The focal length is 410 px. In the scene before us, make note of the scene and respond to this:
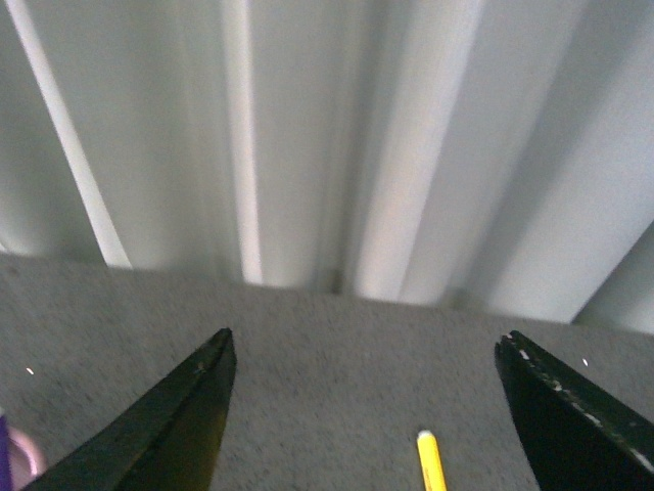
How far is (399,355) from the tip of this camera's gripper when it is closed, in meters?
0.40

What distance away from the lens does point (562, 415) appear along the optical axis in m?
0.07

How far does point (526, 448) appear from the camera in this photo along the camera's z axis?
86 mm

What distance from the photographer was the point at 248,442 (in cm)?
38.9

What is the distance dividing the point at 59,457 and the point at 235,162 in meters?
0.32

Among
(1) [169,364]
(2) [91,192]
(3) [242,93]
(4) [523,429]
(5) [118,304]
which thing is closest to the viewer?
(4) [523,429]

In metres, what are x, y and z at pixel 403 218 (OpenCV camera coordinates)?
(0.076, -0.032, 0.409)

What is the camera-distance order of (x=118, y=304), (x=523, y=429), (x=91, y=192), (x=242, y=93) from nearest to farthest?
(x=523, y=429) → (x=242, y=93) → (x=91, y=192) → (x=118, y=304)

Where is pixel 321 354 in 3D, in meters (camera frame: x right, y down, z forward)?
(-0.007, 0.121, 0.476)

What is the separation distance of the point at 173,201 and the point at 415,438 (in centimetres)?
35.0

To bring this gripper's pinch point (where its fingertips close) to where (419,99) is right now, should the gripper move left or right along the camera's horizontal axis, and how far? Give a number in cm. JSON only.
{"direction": "right", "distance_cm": 6.9}

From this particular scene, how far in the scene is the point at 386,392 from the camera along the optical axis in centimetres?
44.0

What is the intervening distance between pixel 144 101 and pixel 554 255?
43.7cm

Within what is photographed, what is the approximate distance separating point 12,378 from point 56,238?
16.1cm

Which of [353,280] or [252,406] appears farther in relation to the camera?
[353,280]

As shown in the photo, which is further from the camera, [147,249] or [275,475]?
[147,249]

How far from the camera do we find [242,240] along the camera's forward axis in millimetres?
452

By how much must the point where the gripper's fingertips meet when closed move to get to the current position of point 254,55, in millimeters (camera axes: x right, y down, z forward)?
(-67, -182, 232)

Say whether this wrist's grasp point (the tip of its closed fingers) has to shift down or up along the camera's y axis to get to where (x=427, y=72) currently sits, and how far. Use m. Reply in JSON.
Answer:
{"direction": "up", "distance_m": 0.167}

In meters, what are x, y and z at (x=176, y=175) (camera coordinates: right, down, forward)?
(-0.157, -0.078, 0.421)

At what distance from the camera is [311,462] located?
373mm

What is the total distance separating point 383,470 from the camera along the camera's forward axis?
1.212 ft

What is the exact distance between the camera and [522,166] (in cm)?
38.4

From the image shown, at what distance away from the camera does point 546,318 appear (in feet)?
1.61

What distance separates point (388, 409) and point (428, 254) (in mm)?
170

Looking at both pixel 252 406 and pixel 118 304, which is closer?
pixel 252 406

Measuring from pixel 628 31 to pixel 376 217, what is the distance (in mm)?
249
